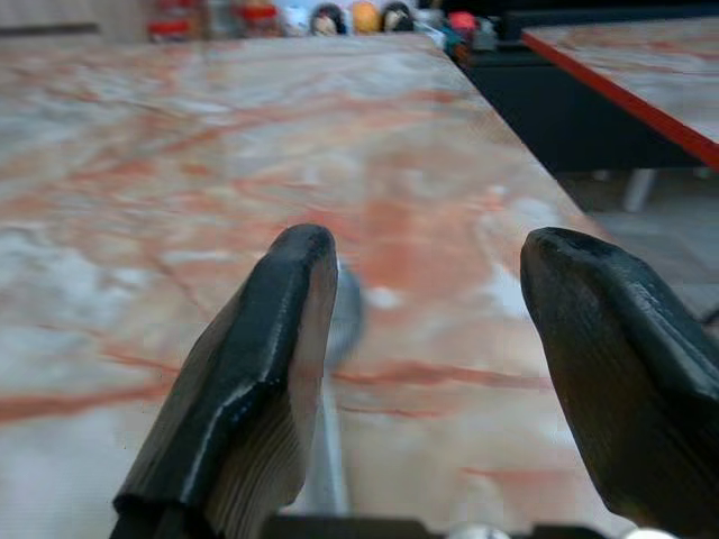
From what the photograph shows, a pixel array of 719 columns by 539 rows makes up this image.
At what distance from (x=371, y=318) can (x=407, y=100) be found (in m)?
0.314

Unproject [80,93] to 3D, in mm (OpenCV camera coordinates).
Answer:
(-317, -196, 511)

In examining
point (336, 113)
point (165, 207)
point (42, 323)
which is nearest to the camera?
point (42, 323)

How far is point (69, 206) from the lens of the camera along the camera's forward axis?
29.9cm

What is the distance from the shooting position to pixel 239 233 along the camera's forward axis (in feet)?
0.872

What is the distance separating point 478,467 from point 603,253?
0.326 ft

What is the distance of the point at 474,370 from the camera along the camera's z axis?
0.589 ft

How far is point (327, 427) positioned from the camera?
159 millimetres

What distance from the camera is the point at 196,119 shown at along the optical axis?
42.6 cm

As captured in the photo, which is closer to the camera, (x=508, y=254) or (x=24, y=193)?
(x=508, y=254)

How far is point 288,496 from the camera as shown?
0.069 m

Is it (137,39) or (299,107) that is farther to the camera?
(137,39)

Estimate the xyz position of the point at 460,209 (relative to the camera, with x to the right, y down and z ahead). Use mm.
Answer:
(63, -34, 279)

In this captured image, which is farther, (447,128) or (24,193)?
(447,128)

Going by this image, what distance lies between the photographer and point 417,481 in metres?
0.143

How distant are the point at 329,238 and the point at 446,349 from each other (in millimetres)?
111

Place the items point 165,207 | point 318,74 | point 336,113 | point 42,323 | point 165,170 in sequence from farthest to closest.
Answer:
point 318,74
point 336,113
point 165,170
point 165,207
point 42,323

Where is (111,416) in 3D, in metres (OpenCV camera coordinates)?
(-0.092, 0.057, 0.168)

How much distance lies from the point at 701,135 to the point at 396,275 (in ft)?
0.988

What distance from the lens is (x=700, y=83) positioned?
458 mm

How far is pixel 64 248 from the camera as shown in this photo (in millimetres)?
258

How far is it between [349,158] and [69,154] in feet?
0.771

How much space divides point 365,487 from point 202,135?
1.123 feet
